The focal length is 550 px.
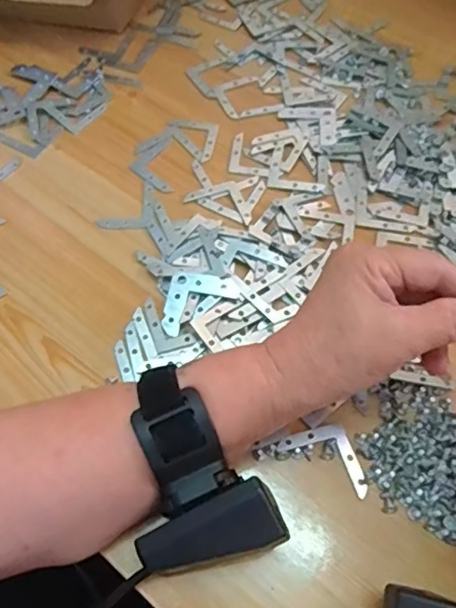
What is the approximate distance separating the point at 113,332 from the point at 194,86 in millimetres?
252

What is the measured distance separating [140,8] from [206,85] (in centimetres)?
13.9

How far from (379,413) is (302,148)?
8.60 inches

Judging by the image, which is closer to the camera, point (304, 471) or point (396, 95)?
point (304, 471)

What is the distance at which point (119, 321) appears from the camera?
14.27 inches

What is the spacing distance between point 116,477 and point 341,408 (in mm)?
148

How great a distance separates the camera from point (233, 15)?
54.5 centimetres

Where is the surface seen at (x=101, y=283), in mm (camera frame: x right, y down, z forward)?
(-88, -14, 376)

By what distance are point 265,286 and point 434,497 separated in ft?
0.513

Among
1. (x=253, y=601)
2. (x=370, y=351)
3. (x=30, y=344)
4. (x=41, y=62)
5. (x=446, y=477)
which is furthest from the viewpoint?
(x=41, y=62)

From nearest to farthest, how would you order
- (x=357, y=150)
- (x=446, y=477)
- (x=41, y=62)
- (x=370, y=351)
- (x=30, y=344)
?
(x=370, y=351) → (x=446, y=477) → (x=30, y=344) → (x=357, y=150) → (x=41, y=62)

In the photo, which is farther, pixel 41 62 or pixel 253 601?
pixel 41 62

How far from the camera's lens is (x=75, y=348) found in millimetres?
356

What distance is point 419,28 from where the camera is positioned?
1.775 feet

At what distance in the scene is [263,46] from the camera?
20.32 inches

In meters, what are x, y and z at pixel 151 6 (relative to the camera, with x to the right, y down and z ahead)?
(-0.080, -0.306, 0.557)

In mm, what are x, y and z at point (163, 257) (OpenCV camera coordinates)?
(-47, -33, 387)

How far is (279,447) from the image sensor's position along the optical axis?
1.070ft

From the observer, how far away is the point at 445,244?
408 millimetres

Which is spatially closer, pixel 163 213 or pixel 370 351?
pixel 370 351

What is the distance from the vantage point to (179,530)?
0.267 m

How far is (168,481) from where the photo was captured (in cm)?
26.8

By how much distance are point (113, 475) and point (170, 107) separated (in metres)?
0.335
